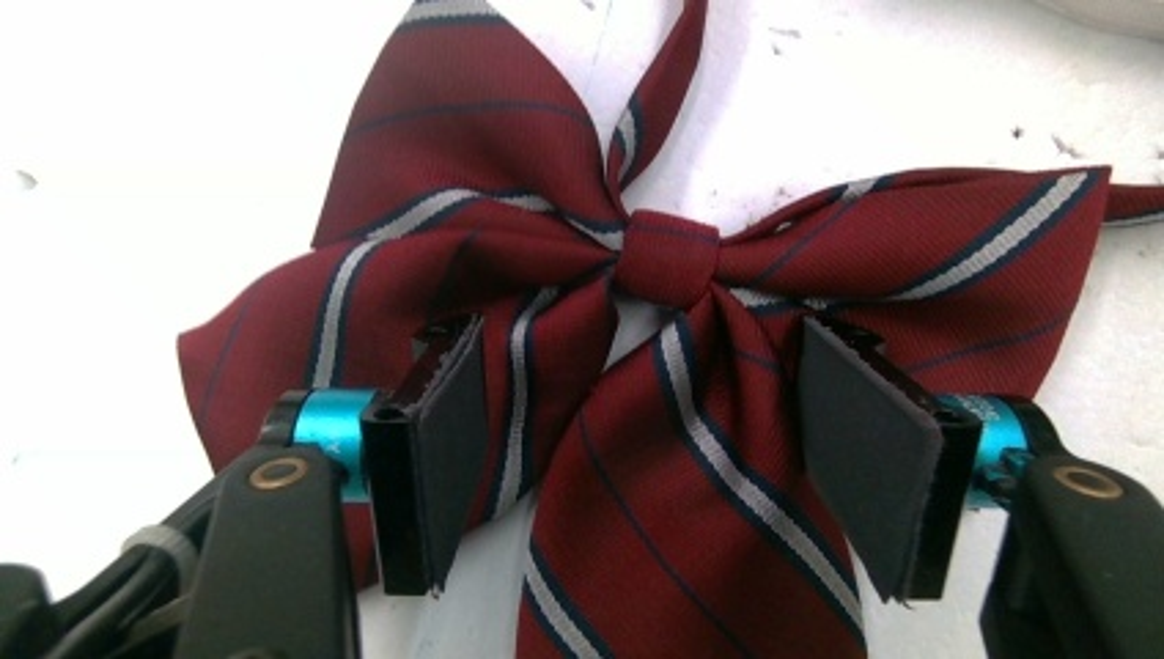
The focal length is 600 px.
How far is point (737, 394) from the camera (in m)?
0.099
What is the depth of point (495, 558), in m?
0.112
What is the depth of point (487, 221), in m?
0.104
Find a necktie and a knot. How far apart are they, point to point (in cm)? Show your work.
Necktie: pixel (690, 564), depth ≈ 9.7 cm
Knot: pixel (668, 259), depth ≈ 9.7 cm
Gap across the image ≈ 5.0 cm
Depth gap = 9.7 − 9.7 = 0.0 cm
Distance = √(gap across the image² + depth gap²) = √(5.0² + 0.0²) = 5.0 cm
